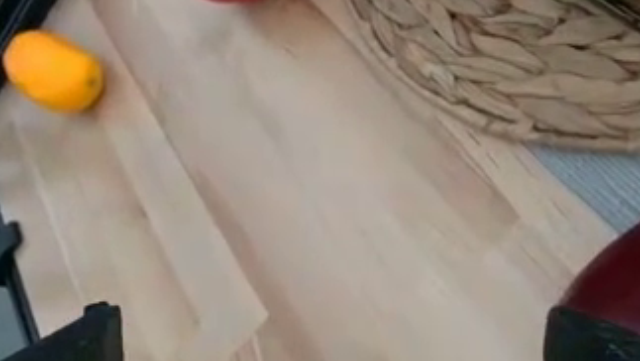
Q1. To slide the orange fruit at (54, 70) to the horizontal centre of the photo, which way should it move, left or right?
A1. Right

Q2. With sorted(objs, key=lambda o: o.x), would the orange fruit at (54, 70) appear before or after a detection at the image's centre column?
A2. Before

